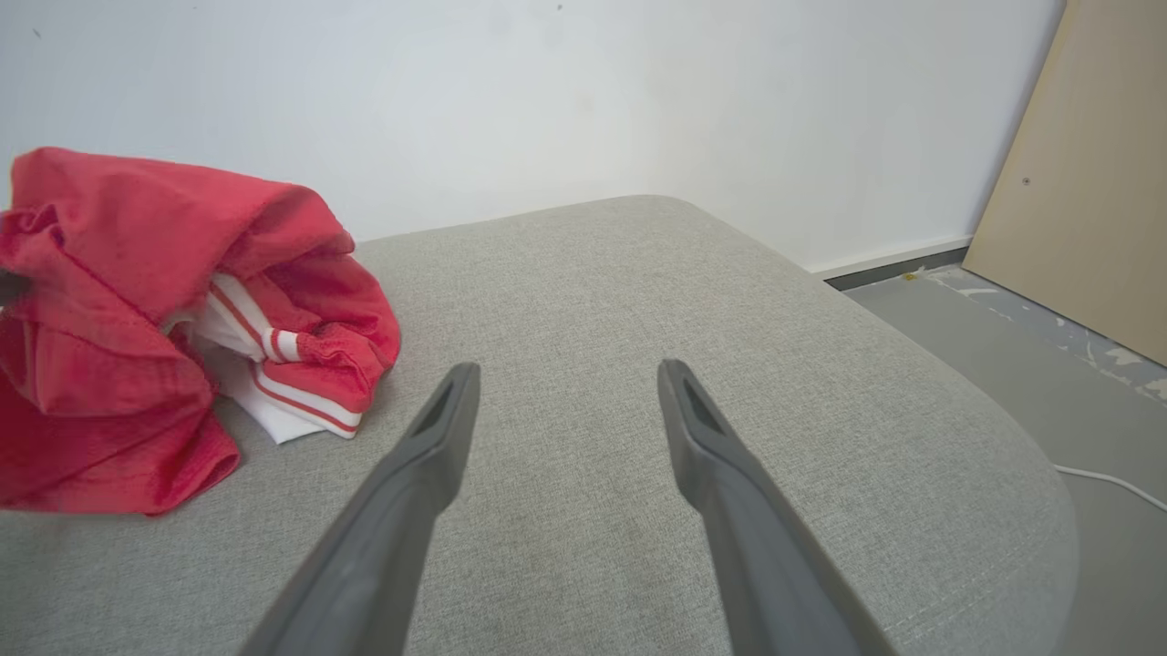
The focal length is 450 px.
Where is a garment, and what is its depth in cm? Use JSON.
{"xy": [138, 318], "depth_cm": 18.2}
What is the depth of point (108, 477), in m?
0.194
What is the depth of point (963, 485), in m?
0.214
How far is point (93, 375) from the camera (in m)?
0.178
